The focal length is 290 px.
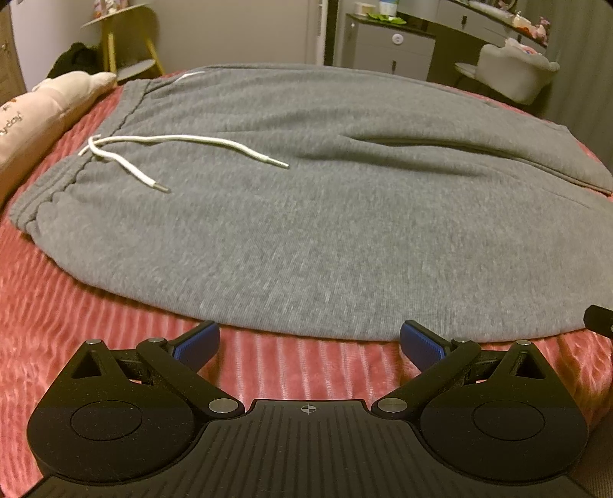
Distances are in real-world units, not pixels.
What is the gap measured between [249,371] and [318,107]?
0.264 metres

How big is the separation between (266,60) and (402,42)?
931 mm

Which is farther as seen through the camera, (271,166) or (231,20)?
(231,20)

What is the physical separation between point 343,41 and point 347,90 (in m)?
1.391

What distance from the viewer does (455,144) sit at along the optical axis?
0.951 feet

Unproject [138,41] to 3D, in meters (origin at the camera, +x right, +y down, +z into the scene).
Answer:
(-1.151, -1.482, 1.298)

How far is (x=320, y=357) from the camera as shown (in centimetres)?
15.3

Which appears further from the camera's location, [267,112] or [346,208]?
[267,112]

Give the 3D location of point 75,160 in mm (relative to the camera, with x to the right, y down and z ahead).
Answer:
(-267, -111, 239)

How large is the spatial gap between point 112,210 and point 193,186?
7.7cm

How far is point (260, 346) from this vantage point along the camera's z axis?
155mm

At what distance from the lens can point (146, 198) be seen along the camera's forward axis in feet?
0.687

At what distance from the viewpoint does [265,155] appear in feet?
0.822

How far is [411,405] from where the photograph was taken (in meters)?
0.061

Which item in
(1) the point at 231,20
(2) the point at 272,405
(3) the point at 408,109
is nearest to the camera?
(2) the point at 272,405

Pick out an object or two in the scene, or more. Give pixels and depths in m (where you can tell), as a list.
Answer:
- pale pillow [38, 119]
- pink ribbed bedspread [77, 307]: 0.156 m
- white drawstring [160, 138]: 0.253 m

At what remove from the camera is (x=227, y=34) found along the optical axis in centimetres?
143.7

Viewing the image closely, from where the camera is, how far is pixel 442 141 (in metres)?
0.287
